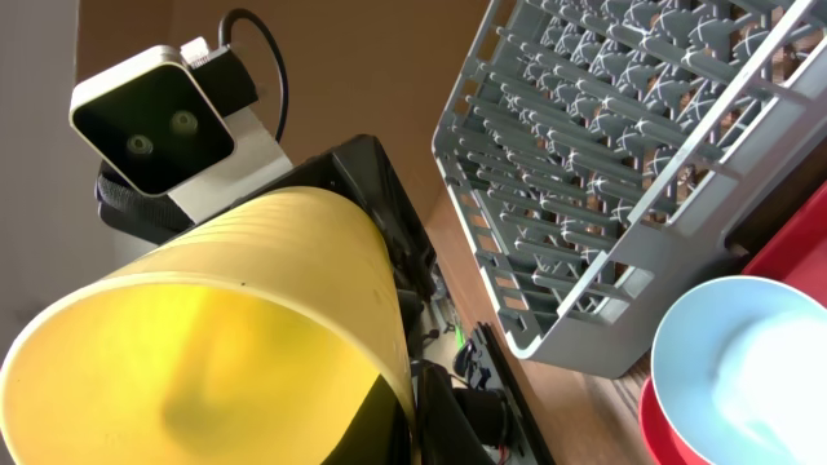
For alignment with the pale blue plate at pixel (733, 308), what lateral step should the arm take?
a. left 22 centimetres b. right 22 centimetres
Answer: b
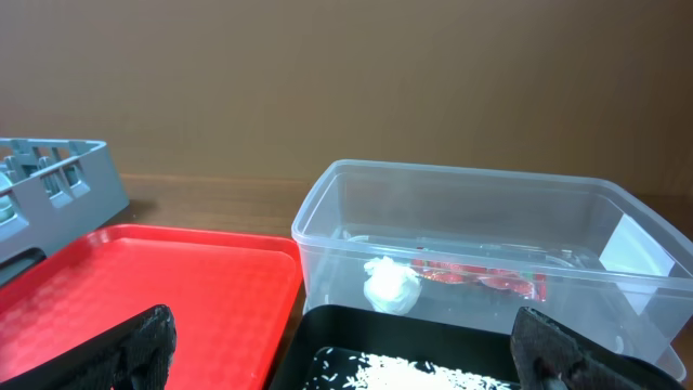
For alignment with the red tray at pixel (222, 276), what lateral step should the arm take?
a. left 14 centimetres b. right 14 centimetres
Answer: a
